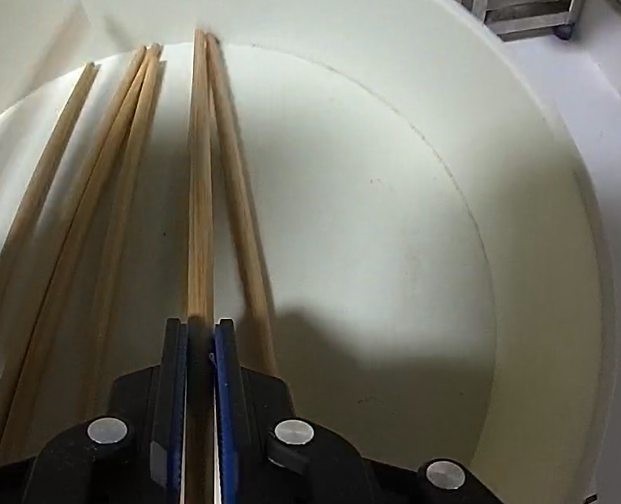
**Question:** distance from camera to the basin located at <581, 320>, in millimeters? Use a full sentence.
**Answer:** The basin located at <581, 320> is at a depth of 102 mm.

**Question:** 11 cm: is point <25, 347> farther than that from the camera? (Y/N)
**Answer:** Y

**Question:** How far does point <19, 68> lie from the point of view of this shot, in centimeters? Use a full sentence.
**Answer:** The distance from the camera to point <19, 68> is 19.2 cm.

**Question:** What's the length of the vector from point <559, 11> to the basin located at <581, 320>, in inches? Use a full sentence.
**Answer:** The real-world distance between point <559, 11> and the basin located at <581, 320> is approximately 7.8 in.

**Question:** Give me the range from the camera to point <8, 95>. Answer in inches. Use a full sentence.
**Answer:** The distance between the lens and point <8, 95> is 7.8 in.

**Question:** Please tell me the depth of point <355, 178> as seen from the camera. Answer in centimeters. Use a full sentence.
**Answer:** Point <355, 178> sits 17.6 cm from the camera.

